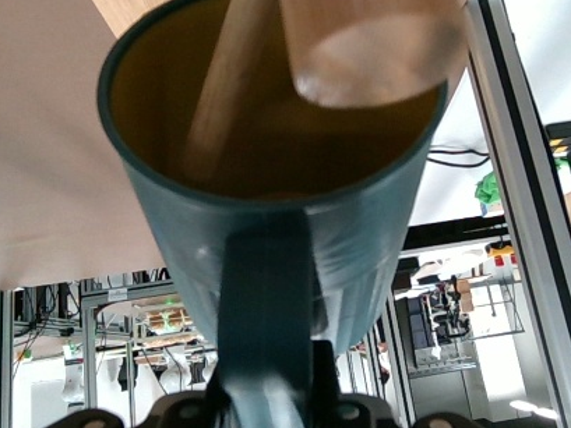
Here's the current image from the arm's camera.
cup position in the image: (x=281, y=220)
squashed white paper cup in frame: no
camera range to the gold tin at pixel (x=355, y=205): not visible
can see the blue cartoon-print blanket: no
